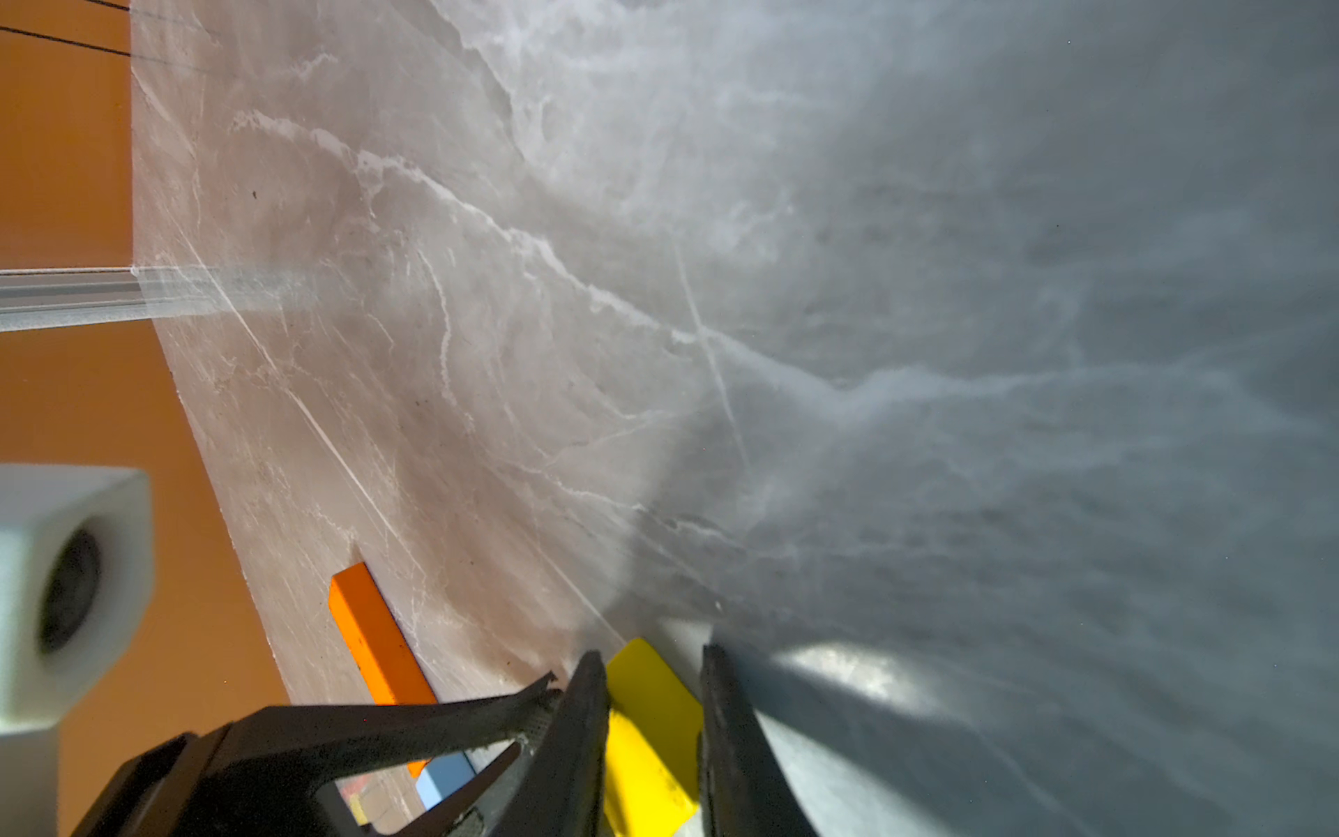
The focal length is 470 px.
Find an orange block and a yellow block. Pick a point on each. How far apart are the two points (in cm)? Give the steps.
Orange block: at (392, 675), depth: about 20.6 cm
Yellow block: at (653, 707), depth: about 9.9 cm
Gap in the image plane: about 12.5 cm
Depth gap = 20.6 - 9.9 = 10.7 cm
Straight-line distance = sqrt(gap in the image plane^2 + depth gap^2) = sqrt(12.5^2 + 10.7^2) = 16.5 cm
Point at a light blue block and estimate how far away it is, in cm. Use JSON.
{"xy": [448, 771], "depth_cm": 19.3}
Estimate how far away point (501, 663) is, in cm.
16.0
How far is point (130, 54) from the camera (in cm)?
30.2
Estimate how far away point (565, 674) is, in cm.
13.5
